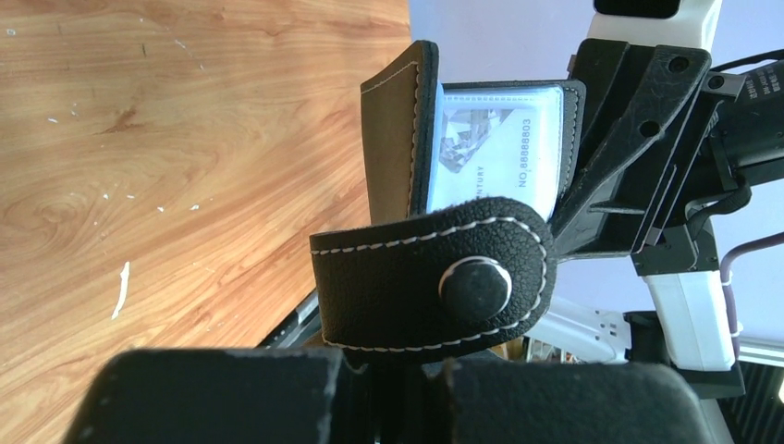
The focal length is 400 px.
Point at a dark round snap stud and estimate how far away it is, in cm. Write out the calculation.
Pixel: (475, 285)
Edges: (446, 307), (506, 270)
Size in the image = √((506 - 446)² + (307 - 270)²) = 70 px
Actual size ≈ 1.5 cm
Distance = focal length × actual size / size in the image = 400 × 1.5 / 70 = 8.6 cm
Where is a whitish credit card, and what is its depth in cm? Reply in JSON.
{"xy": [490, 148], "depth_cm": 14.2}
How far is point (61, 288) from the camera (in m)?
0.208
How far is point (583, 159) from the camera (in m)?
0.178
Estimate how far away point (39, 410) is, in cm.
20.3
